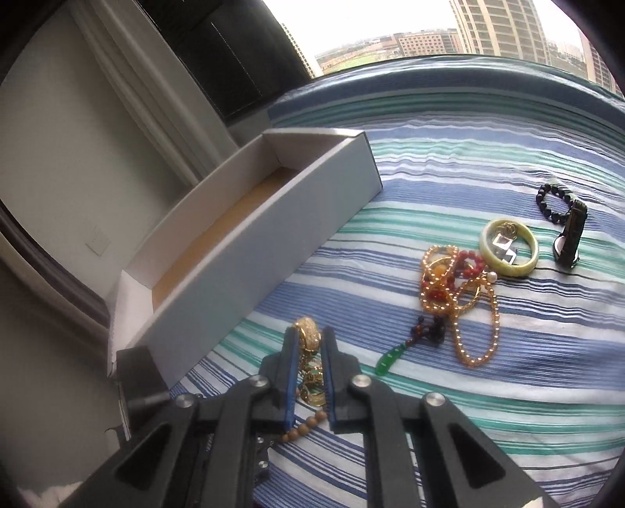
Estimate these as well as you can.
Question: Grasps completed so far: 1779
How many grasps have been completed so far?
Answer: 1779 grasps

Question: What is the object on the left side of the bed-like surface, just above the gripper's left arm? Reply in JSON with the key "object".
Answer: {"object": "open white box"}

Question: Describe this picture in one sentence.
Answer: A black two-fingered gripper reaches over a striped cloth scattered with beaded jewellery and a bangle, beside an open white box, with tall buildings visible through a window.

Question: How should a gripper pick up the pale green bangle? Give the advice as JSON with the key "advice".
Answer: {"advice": "Grip it gently by the rim, free it from anything it touches, and avoid dropping it, as it may be brittle."}

Question: I need to know if the white cardboard box seen at (254, 234) is closer than 100 mm to the camera. (Y/N)
Answer: N.

Question: Tell me the distance between the white cardboard box seen at (254, 234) and the spot at pixel (477, 301). Tell me briefly.
Answer: 204 mm

